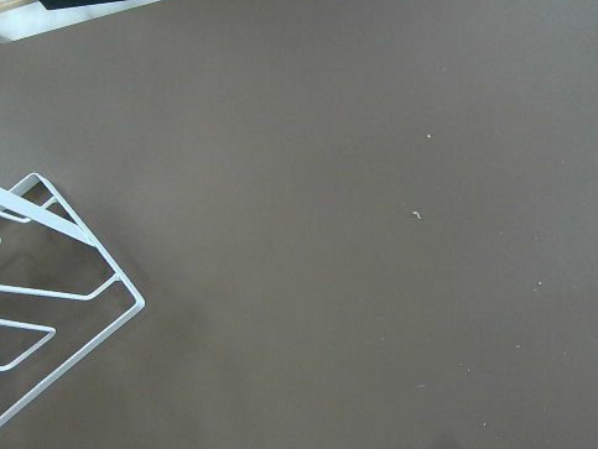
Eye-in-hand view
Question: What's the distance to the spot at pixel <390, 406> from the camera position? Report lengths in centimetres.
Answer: 39.8

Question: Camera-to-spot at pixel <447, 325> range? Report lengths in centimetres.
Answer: 40.8

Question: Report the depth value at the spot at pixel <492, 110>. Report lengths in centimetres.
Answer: 44.3

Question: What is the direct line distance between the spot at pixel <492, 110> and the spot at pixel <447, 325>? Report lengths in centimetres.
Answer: 17.2

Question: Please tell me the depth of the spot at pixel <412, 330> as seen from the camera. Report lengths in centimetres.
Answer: 40.9

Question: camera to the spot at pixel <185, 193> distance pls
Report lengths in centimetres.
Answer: 44.6

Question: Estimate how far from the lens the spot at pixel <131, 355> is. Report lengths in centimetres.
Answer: 42.1

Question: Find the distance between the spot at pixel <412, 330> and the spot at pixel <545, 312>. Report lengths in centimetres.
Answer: 9.7

